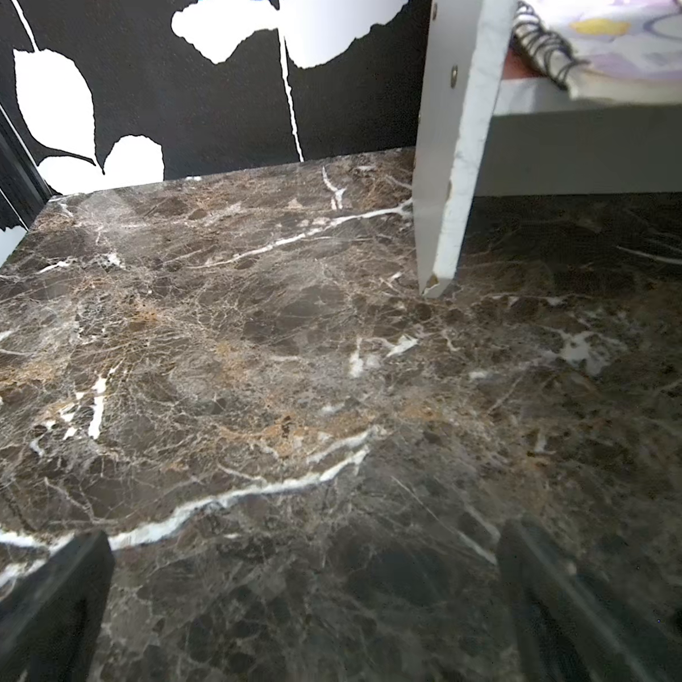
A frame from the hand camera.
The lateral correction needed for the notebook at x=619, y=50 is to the right.
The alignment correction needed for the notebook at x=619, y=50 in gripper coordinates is 4.0 inches to the right and 4.2 inches up.
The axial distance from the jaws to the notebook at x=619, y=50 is 3.1 inches.
